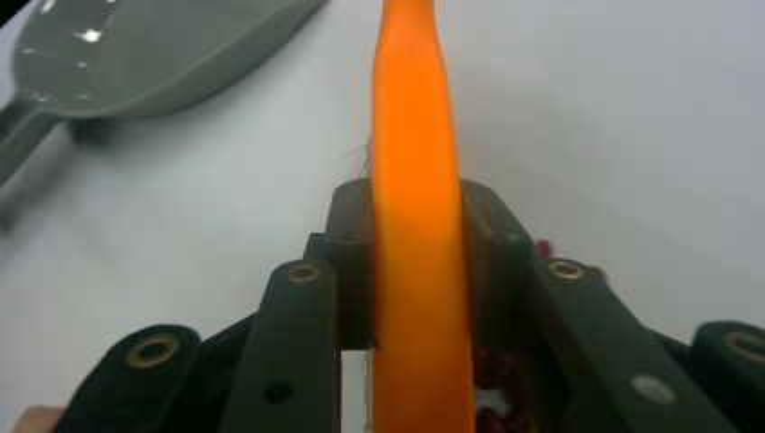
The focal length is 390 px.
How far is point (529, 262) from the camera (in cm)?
7.6
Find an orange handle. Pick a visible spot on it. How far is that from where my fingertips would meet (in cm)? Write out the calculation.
Where the fingertips would meet: at (412, 246), depth ~ 11.2 cm
Orange handle: at (421, 358), depth ~ 8.2 cm
Ahead = object depth - fingertip depth = 8.2 - 11.2 = -3.0 cm
Right of the fingertips ~ -0.1 cm
Down from the fingertips ~ 2.1 cm
Straight-line distance = sqrt(ahead**2 + right**2 + down**2) = sqrt((-3.0)**2 + (-0.1)**2 + 2.1**2) = 3.7 cm
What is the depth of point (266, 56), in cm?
21.6
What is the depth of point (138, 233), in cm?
19.8
